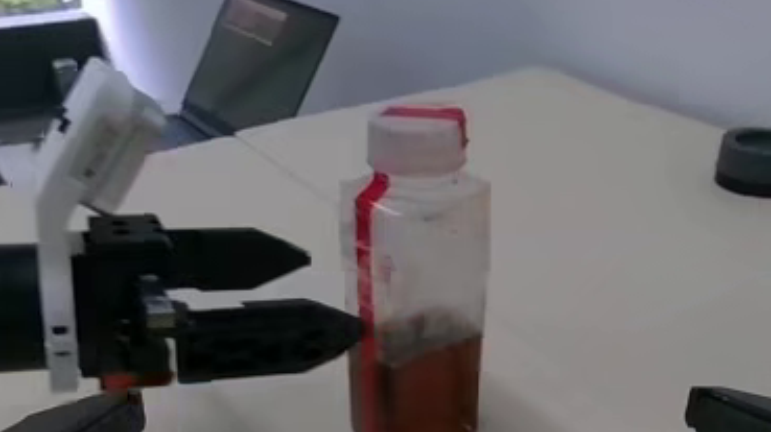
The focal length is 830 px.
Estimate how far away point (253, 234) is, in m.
0.36
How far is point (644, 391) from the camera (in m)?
0.41
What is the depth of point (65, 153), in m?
0.26
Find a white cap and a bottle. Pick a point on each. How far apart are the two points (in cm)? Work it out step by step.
White cap: pixel (412, 138), depth ≈ 30.4 cm
Bottle: pixel (412, 218), depth ≈ 30.9 cm
Gap across the image ≈ 2.9 cm
Depth gap = 30.9 − 30.4 = 0.5 cm
Distance = √(gap across the image² + depth gap²) = √(2.9² + 0.5²) = 2.9 cm
